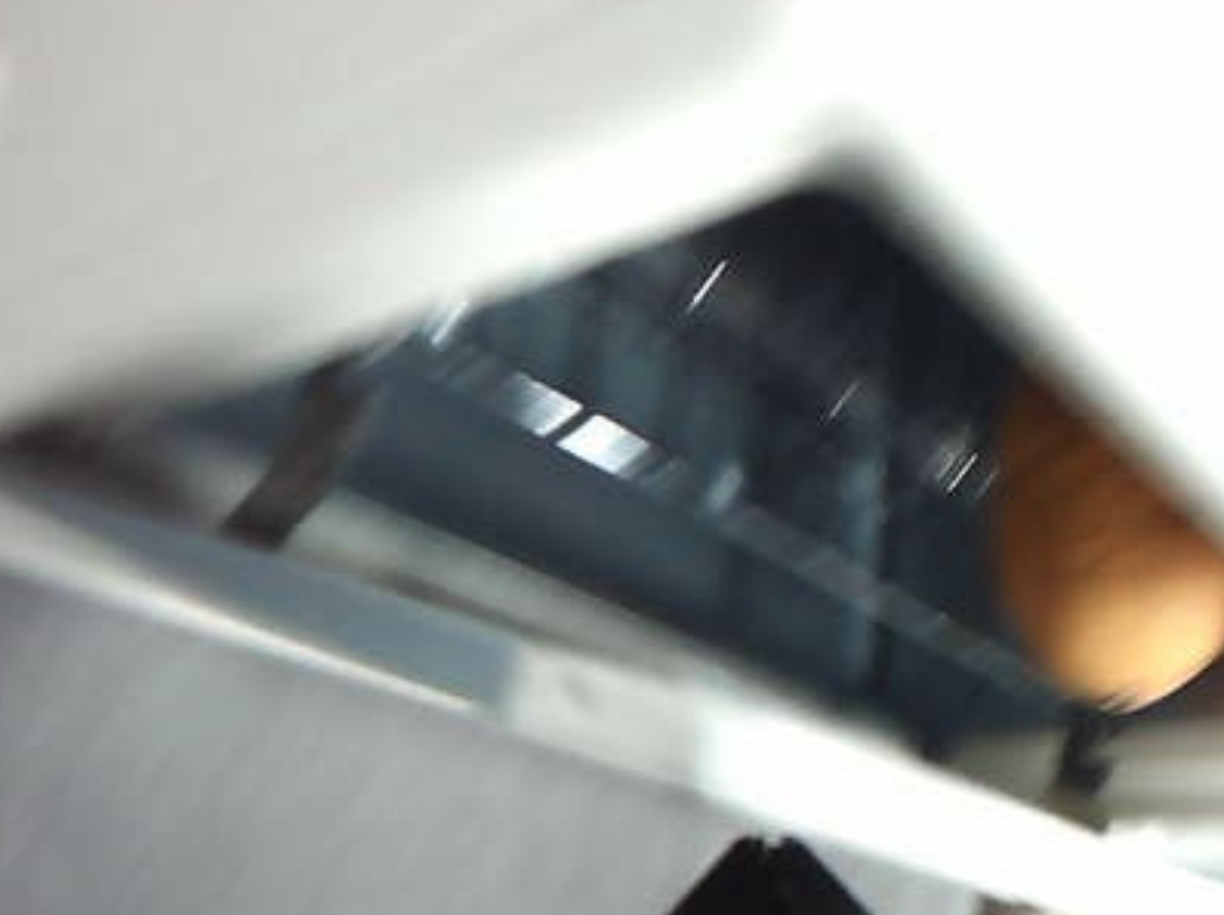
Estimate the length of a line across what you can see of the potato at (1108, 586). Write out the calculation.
True size ≈ 6.1 cm
Opposite edges: (993, 485), (1204, 670)
Size in pixels = sqrt((1204 - 993)^2 + (670 - 485)^2) = 281 px
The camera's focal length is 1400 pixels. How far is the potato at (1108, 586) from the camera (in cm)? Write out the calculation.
Distance from the camera = focal length * true size / size in pixels = 1400 * 6.1 / 281 = 30.4 cm
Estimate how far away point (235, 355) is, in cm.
16.0
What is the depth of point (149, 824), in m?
0.270
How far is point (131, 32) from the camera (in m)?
0.166
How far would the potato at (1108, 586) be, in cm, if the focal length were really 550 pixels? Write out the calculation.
Distance from the camera = focal length * true size / size in pixels = 550 * 6.1 / 281 = 11.9 cm
